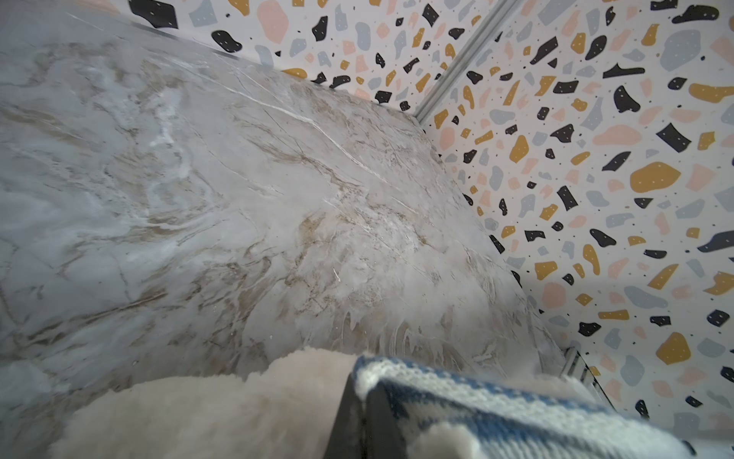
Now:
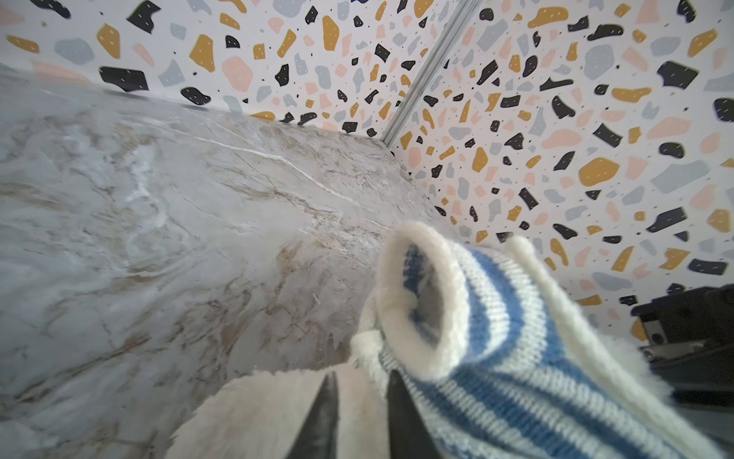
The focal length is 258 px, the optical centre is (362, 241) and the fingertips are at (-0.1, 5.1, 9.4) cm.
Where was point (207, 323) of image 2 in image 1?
[225, 286]
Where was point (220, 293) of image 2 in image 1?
[240, 256]
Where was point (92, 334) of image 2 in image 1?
[109, 282]
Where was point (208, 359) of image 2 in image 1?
[224, 323]
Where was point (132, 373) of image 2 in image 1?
[147, 327]
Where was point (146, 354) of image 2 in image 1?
[162, 310]
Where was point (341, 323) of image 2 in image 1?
[359, 303]
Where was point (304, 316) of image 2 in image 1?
[323, 291]
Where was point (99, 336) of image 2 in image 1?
[115, 285]
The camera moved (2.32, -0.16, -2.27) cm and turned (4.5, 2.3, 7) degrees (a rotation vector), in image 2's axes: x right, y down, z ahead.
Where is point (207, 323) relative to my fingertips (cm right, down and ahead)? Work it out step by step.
Same point in image 1: (225, 286)
Lens distortion: small
Without the rotation = (225, 286) rotated by (-4.5, -2.3, -7) degrees = (217, 326)
Disparity in x = 217 − 207 = 10 px
Pixels from centre = 217 − 362 = -145 px
Depth = (focal length × move right − pixels from centre × move ahead) / disparity = (258 × 2.32 − (-145) × (-2.27)) / 10 = (598.56 − 329.15) / 10 = 269.41 / 10 = 26.9 cm
Right of the camera ≈ -16.1 cm
Down from the camera ≈ 8.0 cm
From the fingertips = (right, down, depth) − fingertips = (-16.1, 8.0, 26.9) − (-0.1, 5.1, 9.4) = (-16.0, 2.9, 17.5) cm
Between the fingers? no
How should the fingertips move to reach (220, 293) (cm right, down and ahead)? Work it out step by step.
Same point in image 1: (240, 256)
Lens distortion: small
Without the rotation = (240, 256) rotated by (-4.5, -2.3, -7) degrees = (230, 293)
Disparity in x = 230 − 220 = 10 px
Pixels from centre = 230 − 362 = -132 px
Depth = (focal length × move right − pixels from centre × move ahead) / disparity = (258 × 2.32 − (-132) × (-2.27)) / 10 = (598.56 − 299.64) / 10 = 298.92 / 10 = 29.9 cm
Right of the camera ≈ -16.4 cm
Down from the camera ≈ 5.6 cm
From the fingertips = (right, down, depth) − fingertips = (-16.4, 5.6, 29.9) − (-0.1, 5.1, 9.4) = (-16.3, 0.5, 20.5) cm
Between the fingers? no
